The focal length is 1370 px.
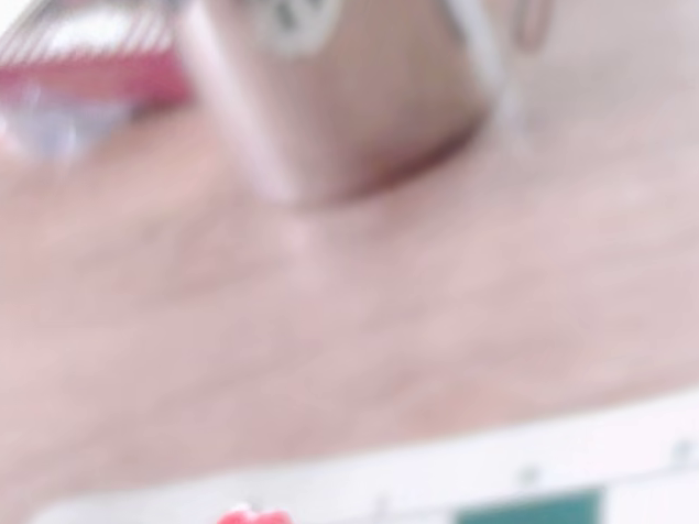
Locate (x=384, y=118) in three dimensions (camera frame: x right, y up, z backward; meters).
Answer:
(0.010, 0.042, -0.399)

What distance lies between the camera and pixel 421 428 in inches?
13.04

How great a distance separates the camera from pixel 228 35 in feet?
1.254

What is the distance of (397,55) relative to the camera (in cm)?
39.1

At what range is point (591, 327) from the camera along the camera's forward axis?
336 millimetres

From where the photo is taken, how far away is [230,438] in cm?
35.5

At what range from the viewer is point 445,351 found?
1.148 ft

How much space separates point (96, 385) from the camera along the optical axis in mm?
397

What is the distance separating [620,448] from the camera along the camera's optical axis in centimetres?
30.1

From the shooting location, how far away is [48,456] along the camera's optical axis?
38.0 cm

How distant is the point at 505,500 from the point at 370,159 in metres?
0.137

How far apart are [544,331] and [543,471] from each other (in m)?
0.047

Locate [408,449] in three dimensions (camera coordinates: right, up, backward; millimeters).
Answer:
(14, -45, -327)

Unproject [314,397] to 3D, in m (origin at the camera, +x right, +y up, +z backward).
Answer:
(-0.010, -0.035, -0.355)
